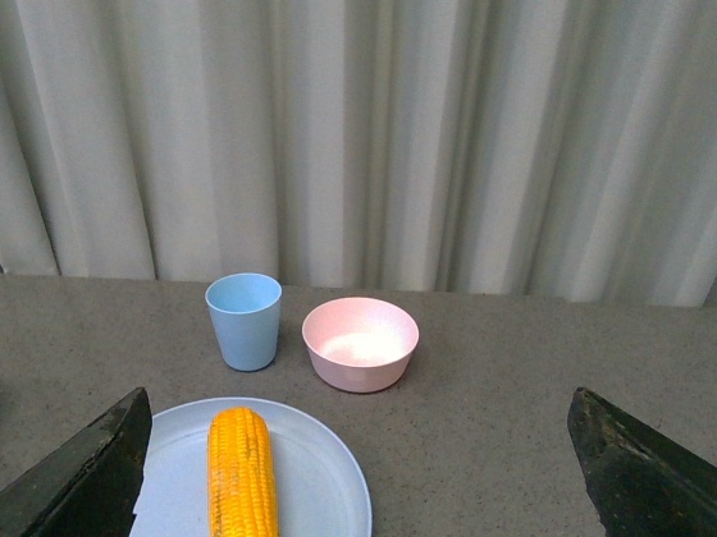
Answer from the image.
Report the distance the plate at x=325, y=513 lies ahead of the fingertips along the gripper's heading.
about 16.8 cm
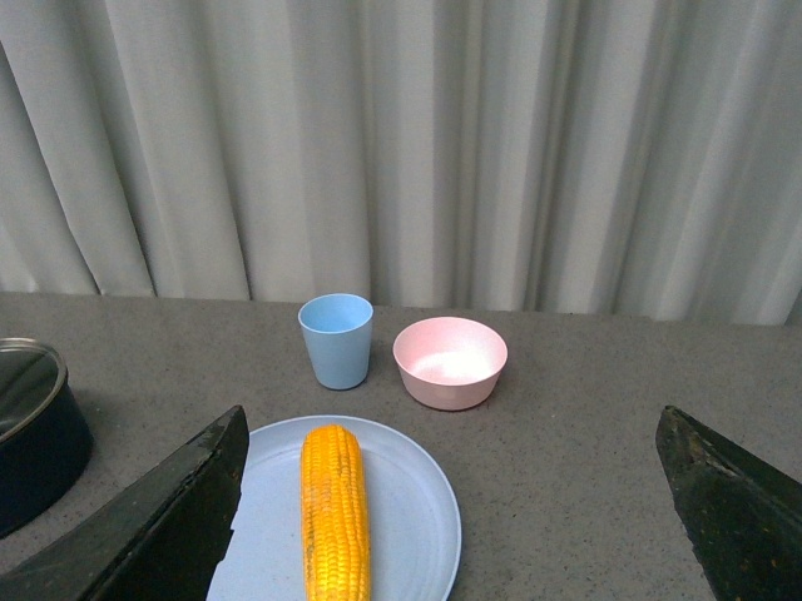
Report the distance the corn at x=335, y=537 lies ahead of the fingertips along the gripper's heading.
about 13.2 cm
